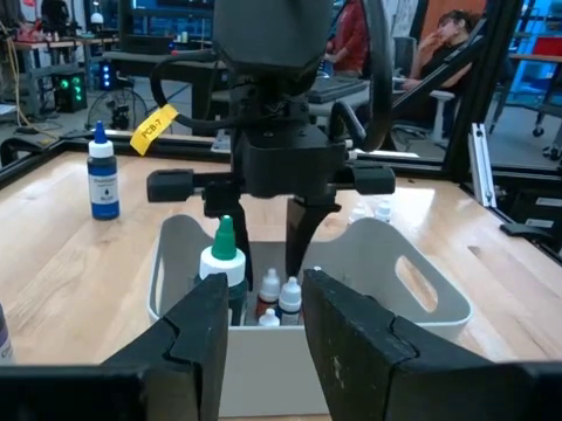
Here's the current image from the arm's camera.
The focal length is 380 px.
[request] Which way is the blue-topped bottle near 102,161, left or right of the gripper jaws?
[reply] left
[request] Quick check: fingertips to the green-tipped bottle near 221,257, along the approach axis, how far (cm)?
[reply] 12.2
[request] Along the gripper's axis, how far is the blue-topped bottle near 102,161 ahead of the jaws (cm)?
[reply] 32.8
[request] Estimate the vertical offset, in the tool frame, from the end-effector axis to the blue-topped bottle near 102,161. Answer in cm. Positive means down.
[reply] 3.6
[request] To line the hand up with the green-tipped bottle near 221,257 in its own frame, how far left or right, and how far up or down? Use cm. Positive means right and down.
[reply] (-1.4, 5.4)
